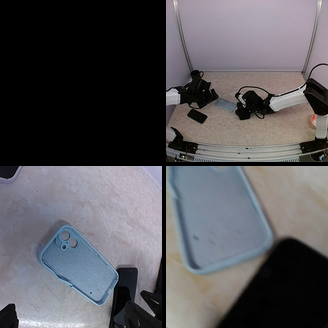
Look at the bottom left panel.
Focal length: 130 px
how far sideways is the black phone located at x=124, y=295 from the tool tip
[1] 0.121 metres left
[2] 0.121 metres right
[2]
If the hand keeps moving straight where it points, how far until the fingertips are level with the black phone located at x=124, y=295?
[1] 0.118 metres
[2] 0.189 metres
[1]
